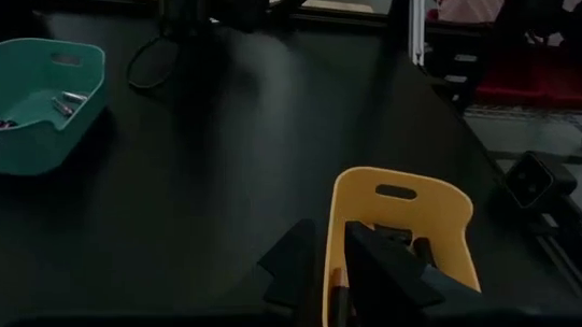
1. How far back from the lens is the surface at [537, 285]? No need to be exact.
28 centimeters
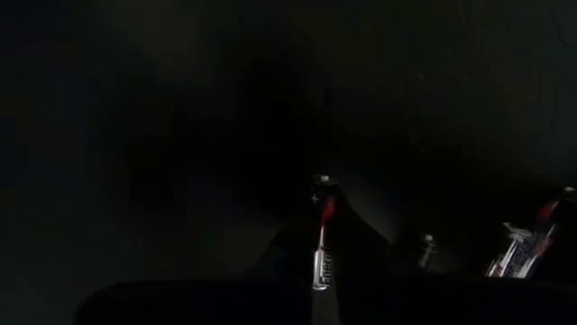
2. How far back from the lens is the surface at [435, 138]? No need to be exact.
11 centimeters
